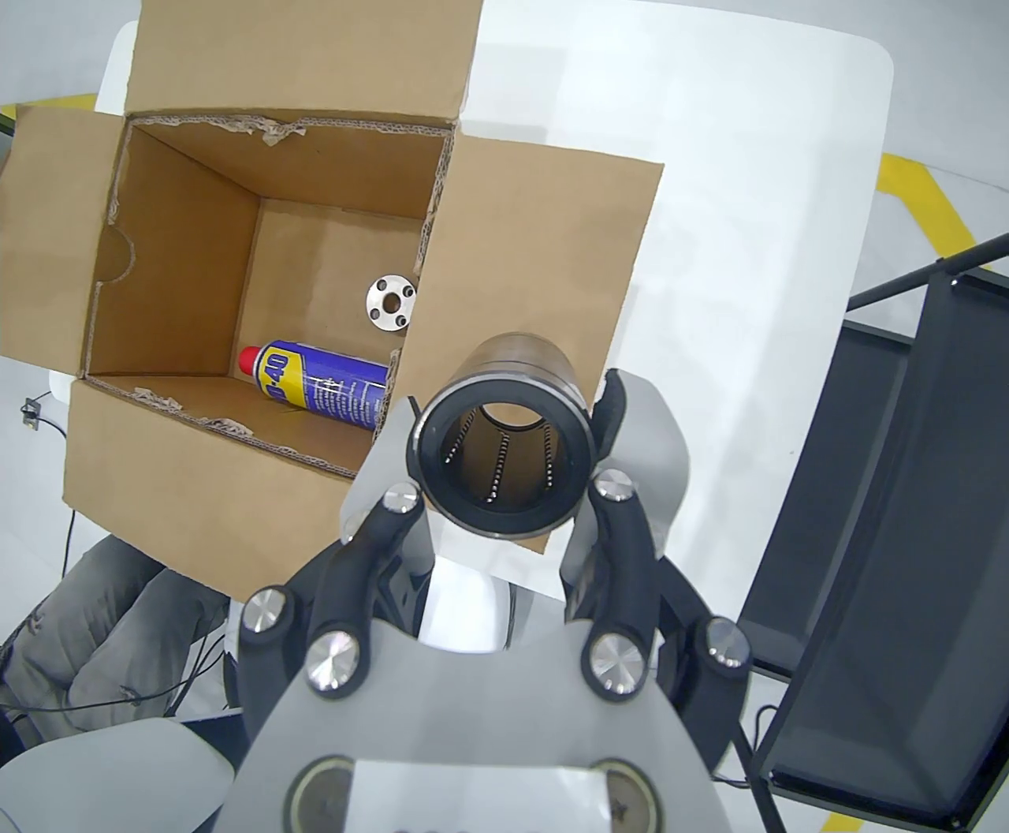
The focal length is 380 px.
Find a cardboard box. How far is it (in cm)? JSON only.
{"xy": [288, 155], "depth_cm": 30.1}
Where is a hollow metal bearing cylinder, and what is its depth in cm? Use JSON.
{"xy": [502, 450], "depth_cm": 13.8}
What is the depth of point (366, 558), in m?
0.078
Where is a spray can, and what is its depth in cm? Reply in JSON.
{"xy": [344, 389], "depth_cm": 34.6}
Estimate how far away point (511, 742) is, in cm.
4.9
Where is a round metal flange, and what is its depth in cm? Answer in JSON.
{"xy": [390, 299], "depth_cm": 38.3}
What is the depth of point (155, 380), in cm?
34.8
